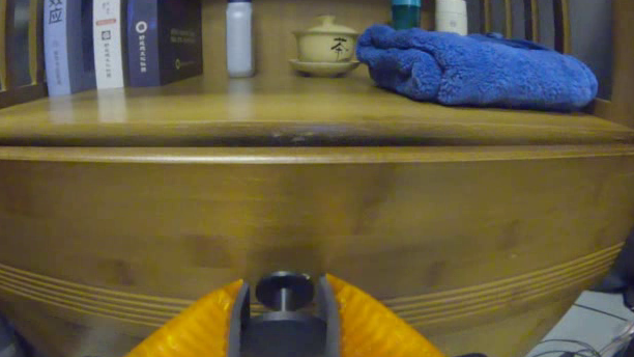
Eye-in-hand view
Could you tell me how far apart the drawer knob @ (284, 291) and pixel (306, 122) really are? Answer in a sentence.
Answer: distance from the drawer knob @ (284, 291) to pixel (306, 122) is roughly 8.6 cm
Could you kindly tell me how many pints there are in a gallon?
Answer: Eight pints
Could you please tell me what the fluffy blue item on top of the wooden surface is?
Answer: A folded towel or cloth
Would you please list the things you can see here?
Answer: I can see books, bottles, a lidded tea bowl on a saucer, a blue towel, a wooden cabinet with a knob, and an orange gripper.
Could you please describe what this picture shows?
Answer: A gripper with orange fingers is reaching towards the dark knob on the curved front of a wooden cabinet, with books, bottles, a lidded tea bowl and a folded blue cloth on top.
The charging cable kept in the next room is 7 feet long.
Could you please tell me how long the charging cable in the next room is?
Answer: The charging cable is 7 feet long.
